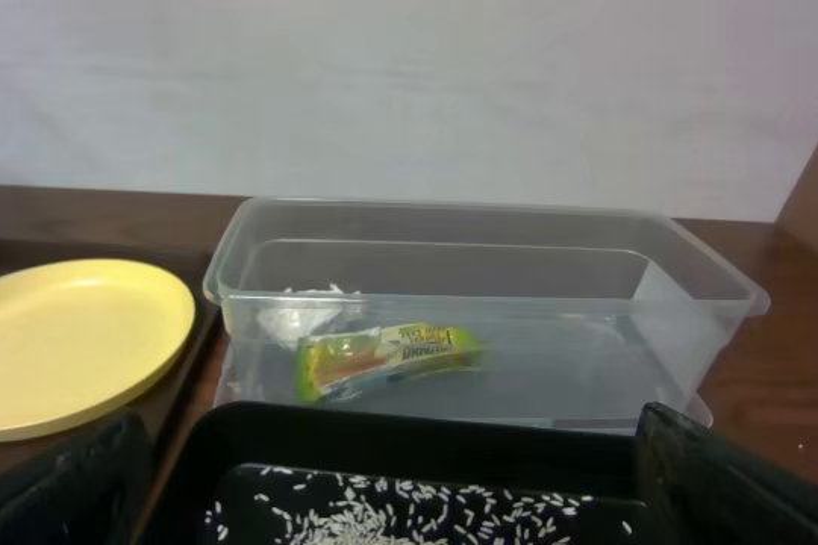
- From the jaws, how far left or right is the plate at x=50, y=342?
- Around 24 centimeters left.
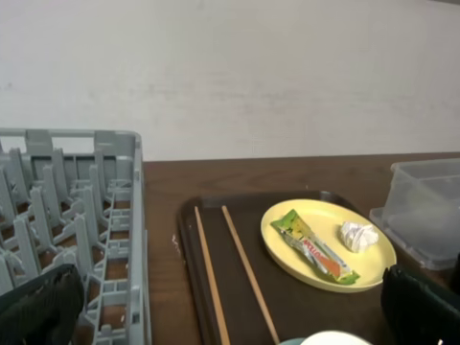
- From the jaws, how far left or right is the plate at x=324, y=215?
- Around 15 centimeters right.
